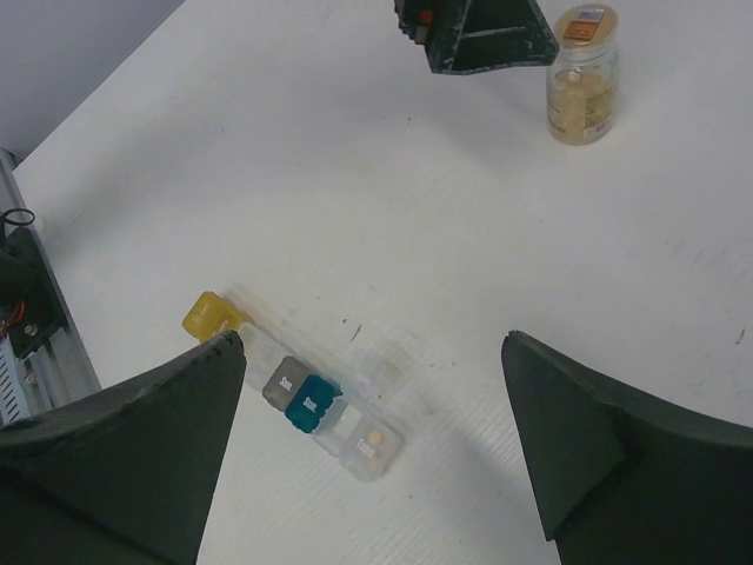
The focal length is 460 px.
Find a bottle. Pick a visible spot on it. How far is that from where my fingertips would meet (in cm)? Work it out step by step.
Where the fingertips would meet: pixel (373, 340), depth ≈ 14.9 cm
Bottle: pixel (584, 75), depth ≈ 31.2 cm
Ahead = object depth - fingertip depth = 31.2 - 14.9 = 16.3 cm
Right of the fingertips ≈ 14.3 cm
Down from the fingertips ≈ -16.2 cm
Straight-line distance = sqrt(ahead^2 + right^2 + down^2) = sqrt(16.3^2 + 14.3^2 + (-16.2)^2) = 27.1 cm
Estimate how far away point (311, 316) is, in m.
0.403
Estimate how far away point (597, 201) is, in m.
0.348
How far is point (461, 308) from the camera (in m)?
0.356
